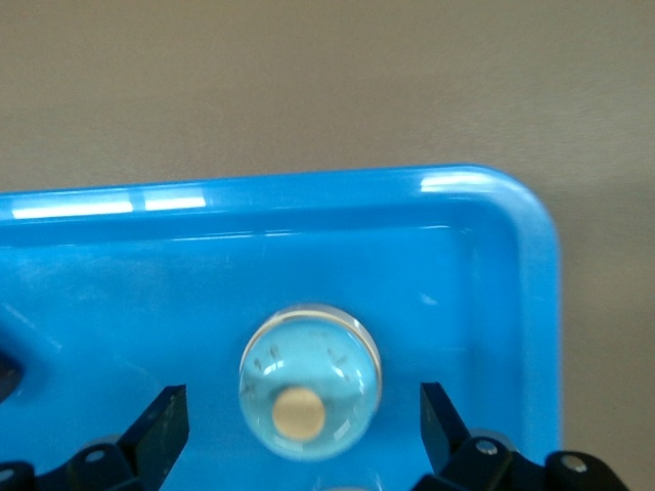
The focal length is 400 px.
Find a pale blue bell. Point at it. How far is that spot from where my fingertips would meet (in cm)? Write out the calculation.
Where the fingertips would meet: at (304, 391), depth ≈ 16.4 cm
Pale blue bell: at (309, 383), depth ≈ 14.8 cm
Forward = object depth − fingertip depth = 14.8 − 16.4 = -1.6 cm
Right of the fingertips ≈ 0.3 cm
Down from the fingertips ≈ -0.9 cm
Total distance = √(forward² + right² + down²) = √((-1.6)² + 0.3² + (-0.9)²) = 1.9 cm
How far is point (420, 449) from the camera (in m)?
0.187
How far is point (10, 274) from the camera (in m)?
0.197
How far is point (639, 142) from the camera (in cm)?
17.1
